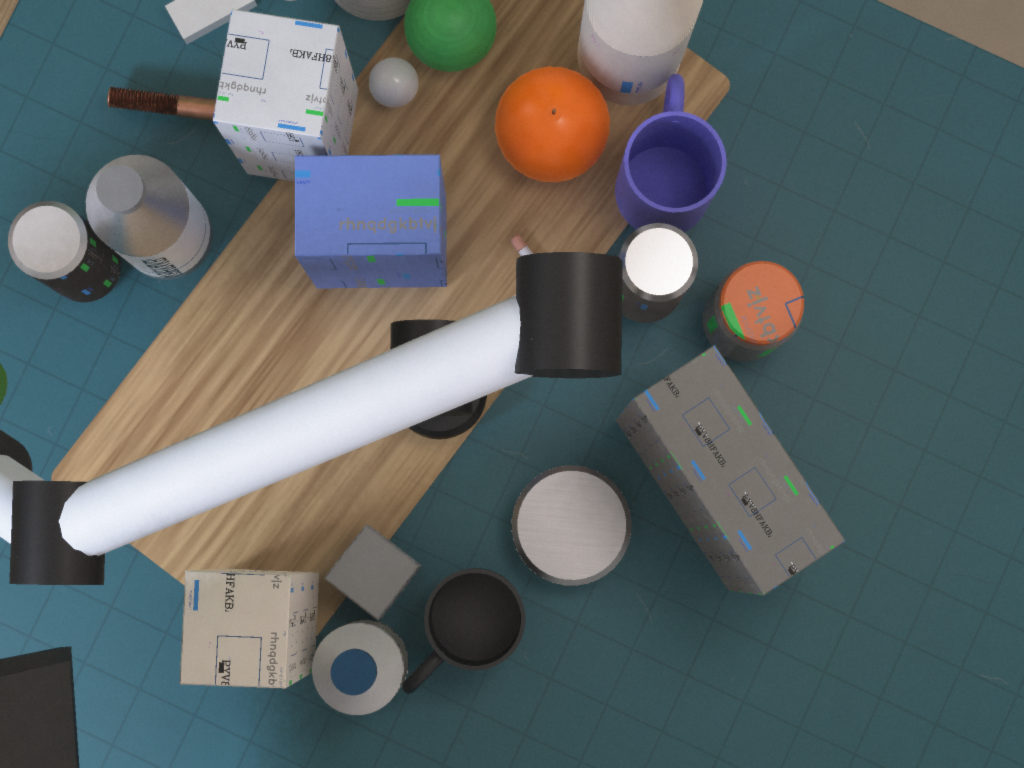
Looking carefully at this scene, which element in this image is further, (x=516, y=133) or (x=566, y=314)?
(x=516, y=133)

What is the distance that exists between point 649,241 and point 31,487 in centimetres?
45.7

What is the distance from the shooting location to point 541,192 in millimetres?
1529

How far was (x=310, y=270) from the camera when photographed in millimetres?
1428

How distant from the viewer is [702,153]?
4.884 ft

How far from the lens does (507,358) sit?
103.3cm

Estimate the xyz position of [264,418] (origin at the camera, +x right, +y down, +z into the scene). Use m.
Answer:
(-0.130, 0.018, 1.094)

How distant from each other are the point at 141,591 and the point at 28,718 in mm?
287

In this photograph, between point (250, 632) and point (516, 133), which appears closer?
point (250, 632)

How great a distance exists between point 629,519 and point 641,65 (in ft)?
1.046

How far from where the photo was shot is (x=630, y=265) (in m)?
1.393

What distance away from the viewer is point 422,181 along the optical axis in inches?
53.68

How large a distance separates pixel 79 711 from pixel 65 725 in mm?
179

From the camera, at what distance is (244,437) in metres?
1.097

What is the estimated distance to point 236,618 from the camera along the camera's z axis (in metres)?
1.296

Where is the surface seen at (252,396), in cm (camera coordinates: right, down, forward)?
(-18.8, 0.9, 151.5)

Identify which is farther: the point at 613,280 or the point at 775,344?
the point at 775,344
